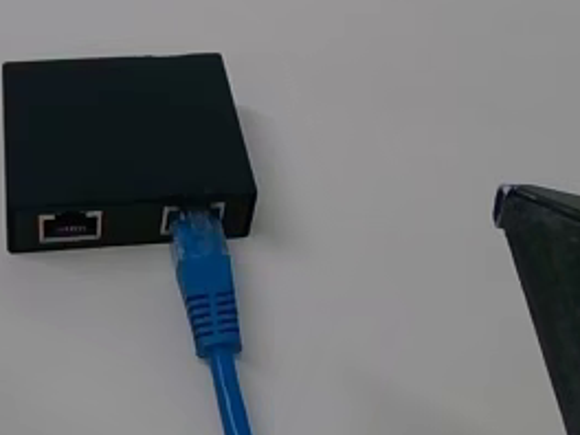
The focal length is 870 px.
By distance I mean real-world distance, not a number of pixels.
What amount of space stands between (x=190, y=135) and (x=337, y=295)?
5.0cm

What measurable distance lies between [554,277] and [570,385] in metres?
0.011

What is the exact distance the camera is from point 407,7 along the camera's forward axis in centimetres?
28.1

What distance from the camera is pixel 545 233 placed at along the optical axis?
0.330 feet

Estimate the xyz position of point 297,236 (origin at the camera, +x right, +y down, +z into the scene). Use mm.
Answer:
(1, 4, 214)

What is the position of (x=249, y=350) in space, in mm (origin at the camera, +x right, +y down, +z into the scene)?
(-9, 29, 192)

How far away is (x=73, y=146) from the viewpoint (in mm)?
194

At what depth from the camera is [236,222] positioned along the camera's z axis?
20.4cm

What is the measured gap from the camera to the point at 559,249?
0.098 m

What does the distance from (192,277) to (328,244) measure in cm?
4.0

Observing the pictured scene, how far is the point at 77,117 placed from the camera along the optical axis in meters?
0.199

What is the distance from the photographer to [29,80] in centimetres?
20.2

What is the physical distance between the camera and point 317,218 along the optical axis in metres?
0.218
